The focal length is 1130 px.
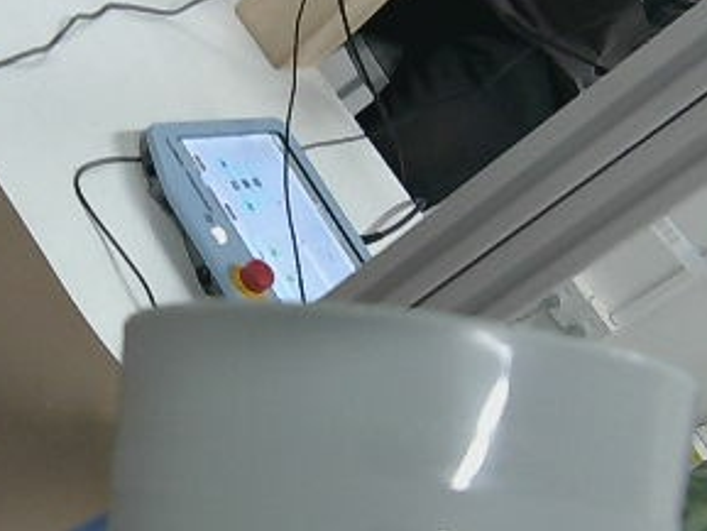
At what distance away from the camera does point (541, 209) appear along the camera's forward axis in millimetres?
499

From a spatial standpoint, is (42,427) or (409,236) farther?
(42,427)

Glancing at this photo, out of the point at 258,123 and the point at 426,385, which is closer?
the point at 426,385

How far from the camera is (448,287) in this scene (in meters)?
0.526

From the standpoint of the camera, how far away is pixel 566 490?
0.375 ft

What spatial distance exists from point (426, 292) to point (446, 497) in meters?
0.423

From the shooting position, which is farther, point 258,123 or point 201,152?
point 258,123

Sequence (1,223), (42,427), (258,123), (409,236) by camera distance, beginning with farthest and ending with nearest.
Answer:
(258,123) → (1,223) → (42,427) → (409,236)

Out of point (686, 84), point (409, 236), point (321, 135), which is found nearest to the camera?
point (686, 84)

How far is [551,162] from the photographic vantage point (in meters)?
0.493

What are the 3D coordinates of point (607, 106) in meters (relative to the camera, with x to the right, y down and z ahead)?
(0.104, -0.066, 0.479)

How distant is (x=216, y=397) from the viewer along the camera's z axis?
0.115 m

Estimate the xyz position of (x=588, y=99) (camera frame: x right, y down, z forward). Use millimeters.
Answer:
(97, -69, 482)

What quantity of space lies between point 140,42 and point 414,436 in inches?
41.37

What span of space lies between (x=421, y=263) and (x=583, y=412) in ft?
1.360

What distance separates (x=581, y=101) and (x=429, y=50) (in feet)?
3.646

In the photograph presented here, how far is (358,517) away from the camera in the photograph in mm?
109

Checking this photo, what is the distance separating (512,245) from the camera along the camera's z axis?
1.668 feet

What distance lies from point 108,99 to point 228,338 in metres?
0.939

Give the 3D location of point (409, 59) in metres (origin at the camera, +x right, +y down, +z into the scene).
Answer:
(0.076, -0.282, 1.565)

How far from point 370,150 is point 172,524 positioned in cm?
122.0

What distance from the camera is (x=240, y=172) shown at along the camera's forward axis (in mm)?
1046

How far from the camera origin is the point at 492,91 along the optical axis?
4.927ft
